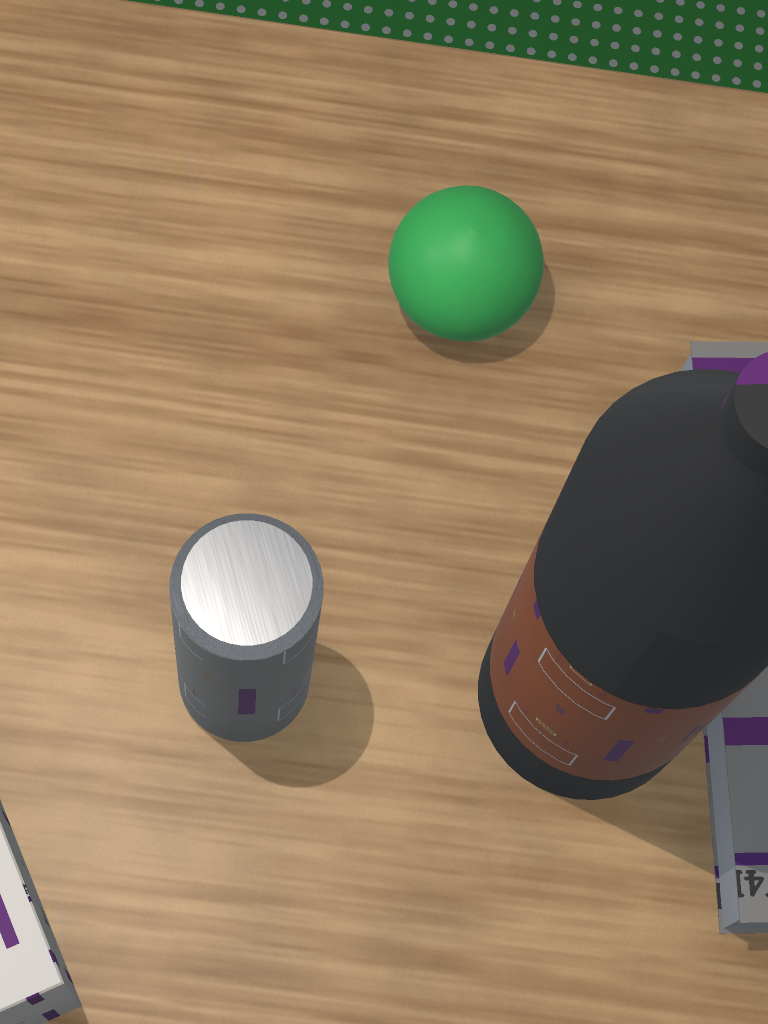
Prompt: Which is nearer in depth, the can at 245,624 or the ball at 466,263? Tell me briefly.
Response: Going with the can.

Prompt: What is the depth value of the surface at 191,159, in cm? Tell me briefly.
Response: It's about 85.9cm away.

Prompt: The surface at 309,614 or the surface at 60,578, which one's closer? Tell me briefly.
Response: The surface at 309,614 is nearer the lens.

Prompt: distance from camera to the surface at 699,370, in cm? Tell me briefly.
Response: Around 58.1cm.

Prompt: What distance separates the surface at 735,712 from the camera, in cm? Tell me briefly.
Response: I'd estimate 75.7cm.

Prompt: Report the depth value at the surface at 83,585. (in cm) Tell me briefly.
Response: It's roughly 78.9cm from the lens.

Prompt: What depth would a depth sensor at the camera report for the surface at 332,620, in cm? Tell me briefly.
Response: Roughly 79.2cm.

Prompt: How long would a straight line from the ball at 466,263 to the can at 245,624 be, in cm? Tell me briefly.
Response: approx 20.9cm

